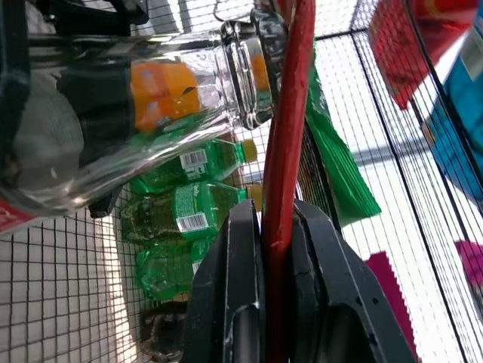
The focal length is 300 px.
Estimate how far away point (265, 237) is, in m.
0.07
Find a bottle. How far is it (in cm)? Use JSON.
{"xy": [190, 212], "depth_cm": 32.2}
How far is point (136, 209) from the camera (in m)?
0.35
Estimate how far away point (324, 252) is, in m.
0.07
